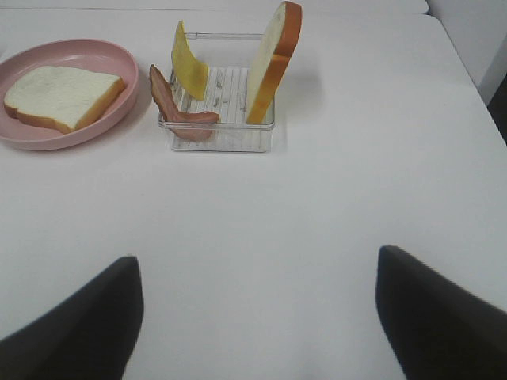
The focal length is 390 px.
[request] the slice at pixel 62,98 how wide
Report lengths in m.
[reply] 0.130 m
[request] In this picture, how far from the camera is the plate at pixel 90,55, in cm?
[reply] 58.3 cm
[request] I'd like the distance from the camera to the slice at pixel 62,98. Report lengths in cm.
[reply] 50.2 cm
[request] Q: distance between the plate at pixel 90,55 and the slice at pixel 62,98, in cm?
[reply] 11.4 cm
